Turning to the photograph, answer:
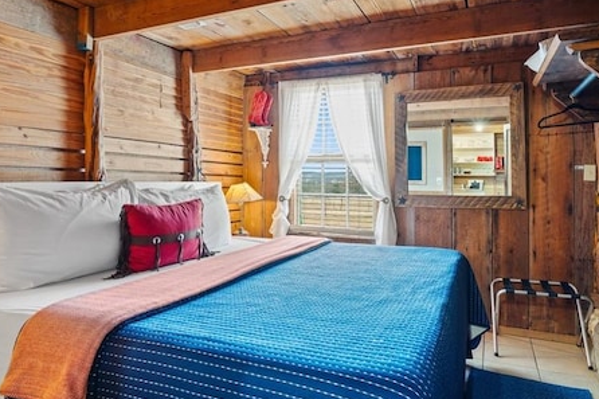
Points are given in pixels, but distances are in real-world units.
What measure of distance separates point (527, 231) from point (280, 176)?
2.28 meters

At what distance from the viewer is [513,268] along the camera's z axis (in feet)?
10.5

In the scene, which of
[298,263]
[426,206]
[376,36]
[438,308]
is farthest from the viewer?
[426,206]

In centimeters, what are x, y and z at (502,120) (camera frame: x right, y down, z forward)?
(169, -66, 318)

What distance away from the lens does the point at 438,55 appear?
11.2 feet

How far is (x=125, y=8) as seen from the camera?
2537 mm

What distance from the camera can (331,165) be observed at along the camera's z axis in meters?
3.92

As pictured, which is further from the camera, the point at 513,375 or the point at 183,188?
the point at 183,188

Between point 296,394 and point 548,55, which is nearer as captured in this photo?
point 296,394

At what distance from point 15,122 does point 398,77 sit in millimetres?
2863

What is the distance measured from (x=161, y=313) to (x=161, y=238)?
822 millimetres

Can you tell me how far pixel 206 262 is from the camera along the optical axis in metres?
2.11

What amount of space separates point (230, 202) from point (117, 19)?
1.79 meters

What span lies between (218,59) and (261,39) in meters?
0.43

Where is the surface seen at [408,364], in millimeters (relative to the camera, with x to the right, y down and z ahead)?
(265, 398, 944)

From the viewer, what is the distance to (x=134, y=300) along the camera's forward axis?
144 cm

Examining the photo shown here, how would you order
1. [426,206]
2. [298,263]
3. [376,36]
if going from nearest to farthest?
[298,263]
[376,36]
[426,206]

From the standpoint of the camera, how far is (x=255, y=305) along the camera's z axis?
1.45 metres

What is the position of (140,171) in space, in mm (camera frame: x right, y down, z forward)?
(-1209, -217, 3086)

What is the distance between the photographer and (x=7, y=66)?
226 centimetres

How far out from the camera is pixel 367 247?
263cm

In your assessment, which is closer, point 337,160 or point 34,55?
point 34,55

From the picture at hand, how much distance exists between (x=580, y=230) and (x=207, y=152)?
3246mm
